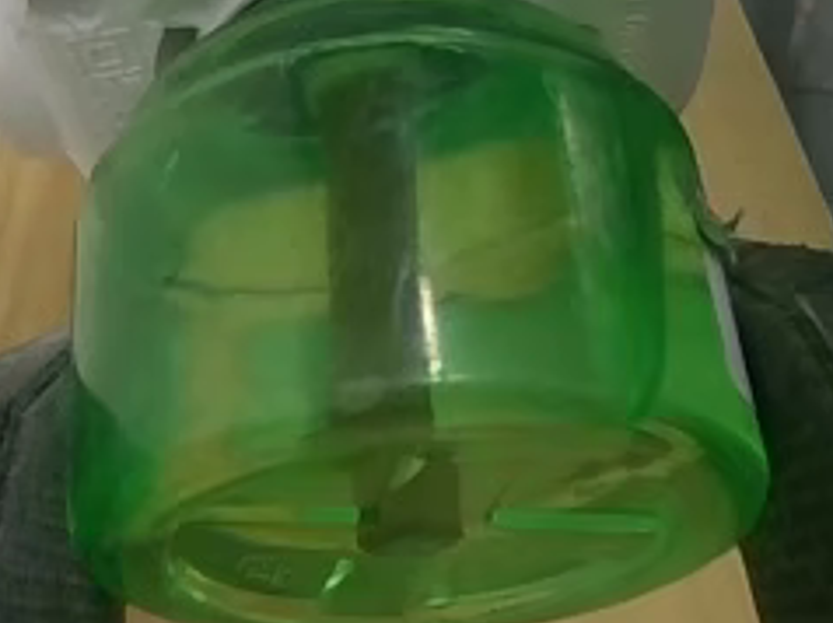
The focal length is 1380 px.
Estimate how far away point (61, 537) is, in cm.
7.9
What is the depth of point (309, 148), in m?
0.078
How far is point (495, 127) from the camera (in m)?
0.077
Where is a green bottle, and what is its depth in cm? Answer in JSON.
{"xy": [411, 355], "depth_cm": 7.0}
